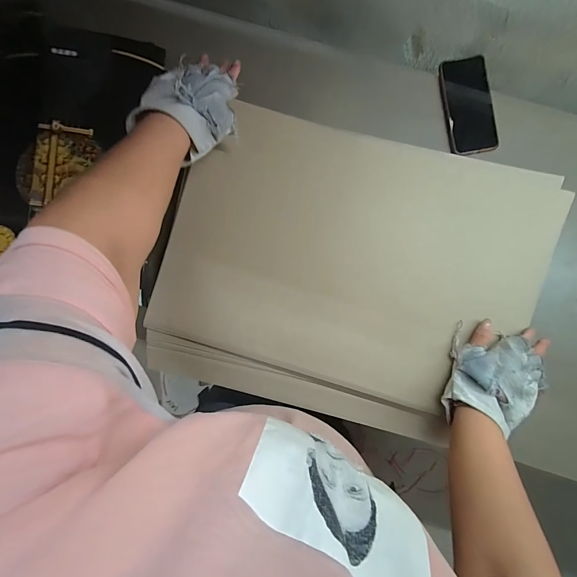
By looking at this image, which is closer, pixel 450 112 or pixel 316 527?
pixel 316 527

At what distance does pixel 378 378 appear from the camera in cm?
56.8

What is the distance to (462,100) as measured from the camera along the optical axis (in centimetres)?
50.1

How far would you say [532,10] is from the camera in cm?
46.5

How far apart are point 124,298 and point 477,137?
1.934 feet

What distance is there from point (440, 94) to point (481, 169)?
160 millimetres

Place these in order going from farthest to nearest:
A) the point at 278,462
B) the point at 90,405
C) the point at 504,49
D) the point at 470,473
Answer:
the point at 504,49, the point at 470,473, the point at 278,462, the point at 90,405

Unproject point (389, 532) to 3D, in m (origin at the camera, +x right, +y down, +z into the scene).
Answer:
(0.071, 0.169, 0.217)

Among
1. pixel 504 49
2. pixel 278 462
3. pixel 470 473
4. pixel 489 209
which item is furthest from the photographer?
pixel 504 49

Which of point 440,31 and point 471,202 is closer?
point 471,202

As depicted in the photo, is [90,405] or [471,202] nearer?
[90,405]

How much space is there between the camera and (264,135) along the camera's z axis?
1.654 feet

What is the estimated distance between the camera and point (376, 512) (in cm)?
22.9

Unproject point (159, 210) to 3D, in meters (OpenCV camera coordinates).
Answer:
(-0.141, -0.087, 0.338)

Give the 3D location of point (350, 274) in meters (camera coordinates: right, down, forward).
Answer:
(0.123, -0.030, 0.597)

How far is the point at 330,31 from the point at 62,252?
27.18 inches

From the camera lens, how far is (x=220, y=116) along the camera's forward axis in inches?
16.08

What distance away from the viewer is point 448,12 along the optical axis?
51.2 centimetres

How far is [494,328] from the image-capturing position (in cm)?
48.6

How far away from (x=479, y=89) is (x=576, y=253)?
0.360 m

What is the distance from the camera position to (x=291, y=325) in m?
0.611

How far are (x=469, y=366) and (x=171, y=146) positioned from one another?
19.68 inches

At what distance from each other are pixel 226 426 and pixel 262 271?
390 millimetres
